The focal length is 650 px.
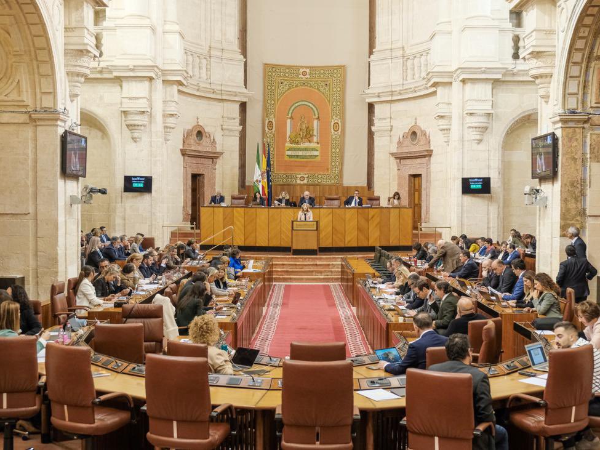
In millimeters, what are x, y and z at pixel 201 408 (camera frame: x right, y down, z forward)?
(-628, 1171, 4122)

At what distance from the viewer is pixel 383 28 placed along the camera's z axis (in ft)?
72.9

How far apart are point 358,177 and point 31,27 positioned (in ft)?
48.7

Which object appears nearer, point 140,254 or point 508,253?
point 140,254

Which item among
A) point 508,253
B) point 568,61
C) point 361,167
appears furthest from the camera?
point 361,167

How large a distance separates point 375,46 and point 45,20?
49.0 feet

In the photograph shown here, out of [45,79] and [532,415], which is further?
[45,79]

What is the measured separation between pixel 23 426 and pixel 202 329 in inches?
70.6

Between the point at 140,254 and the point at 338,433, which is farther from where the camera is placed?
the point at 140,254

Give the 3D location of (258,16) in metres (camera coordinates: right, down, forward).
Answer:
(-1.49, -7.39, 22.93)

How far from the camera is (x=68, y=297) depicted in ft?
29.2

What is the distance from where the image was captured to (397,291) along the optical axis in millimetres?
9857

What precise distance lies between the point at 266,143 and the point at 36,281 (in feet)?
44.6

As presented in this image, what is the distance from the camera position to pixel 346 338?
9.94 metres

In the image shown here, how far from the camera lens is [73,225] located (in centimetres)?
1076

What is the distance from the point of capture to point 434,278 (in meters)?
11.3

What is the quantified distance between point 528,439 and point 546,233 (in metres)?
6.42

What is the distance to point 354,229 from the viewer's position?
18.4 meters

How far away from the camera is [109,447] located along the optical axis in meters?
4.85

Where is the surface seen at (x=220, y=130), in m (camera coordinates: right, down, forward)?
(-2.67, -3.17, 21.71)

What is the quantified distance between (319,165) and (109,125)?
7.98 m

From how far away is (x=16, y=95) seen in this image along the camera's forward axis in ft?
32.4

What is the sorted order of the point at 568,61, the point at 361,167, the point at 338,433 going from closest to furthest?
the point at 338,433 → the point at 568,61 → the point at 361,167
